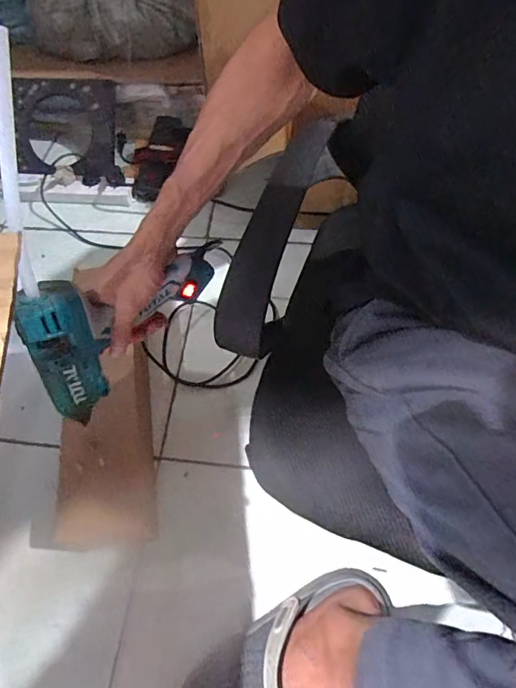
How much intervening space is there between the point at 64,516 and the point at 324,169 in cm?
49.6

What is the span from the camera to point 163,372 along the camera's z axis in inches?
25.62

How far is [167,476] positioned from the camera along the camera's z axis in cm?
58.5

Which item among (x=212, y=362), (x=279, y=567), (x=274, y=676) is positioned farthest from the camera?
(x=212, y=362)

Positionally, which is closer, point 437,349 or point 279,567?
point 437,349

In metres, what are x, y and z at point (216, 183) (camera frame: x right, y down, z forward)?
(-0.041, -0.156, 0.416)

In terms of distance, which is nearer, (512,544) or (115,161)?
(512,544)

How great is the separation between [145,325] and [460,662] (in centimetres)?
36.8

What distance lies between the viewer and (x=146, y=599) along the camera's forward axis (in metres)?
0.516

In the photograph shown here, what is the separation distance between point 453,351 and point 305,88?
0.257 m

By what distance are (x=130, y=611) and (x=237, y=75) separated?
1.797ft

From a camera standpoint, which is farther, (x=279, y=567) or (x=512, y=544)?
(x=279, y=567)

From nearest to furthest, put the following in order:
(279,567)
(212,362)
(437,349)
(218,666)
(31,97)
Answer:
(437,349), (218,666), (279,567), (212,362), (31,97)

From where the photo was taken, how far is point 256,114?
38.2 centimetres

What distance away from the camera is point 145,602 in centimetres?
51.3

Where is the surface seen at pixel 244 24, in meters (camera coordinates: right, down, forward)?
(-0.025, -0.535, 0.703)

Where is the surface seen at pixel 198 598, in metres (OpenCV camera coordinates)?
(-0.068, 0.274, 0.521)

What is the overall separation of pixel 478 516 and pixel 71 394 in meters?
0.365

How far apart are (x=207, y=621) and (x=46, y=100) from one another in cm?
93.8

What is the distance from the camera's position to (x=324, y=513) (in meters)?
0.468

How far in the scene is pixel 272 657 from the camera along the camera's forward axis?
0.436 metres

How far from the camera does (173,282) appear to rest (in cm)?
46.1

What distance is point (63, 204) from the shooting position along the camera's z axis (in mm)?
832
